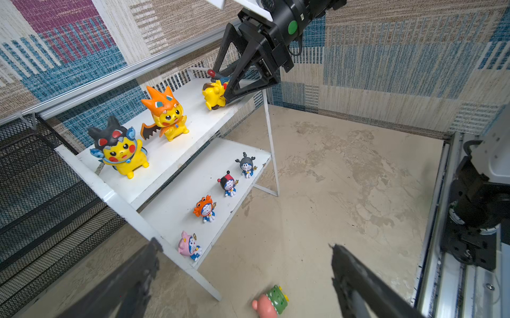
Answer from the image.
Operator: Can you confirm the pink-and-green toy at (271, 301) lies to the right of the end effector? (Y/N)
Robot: Y.
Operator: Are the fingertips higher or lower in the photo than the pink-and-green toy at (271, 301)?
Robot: Higher.
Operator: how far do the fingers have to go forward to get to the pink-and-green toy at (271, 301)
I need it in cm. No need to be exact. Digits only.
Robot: 12
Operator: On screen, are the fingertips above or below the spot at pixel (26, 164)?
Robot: Below.
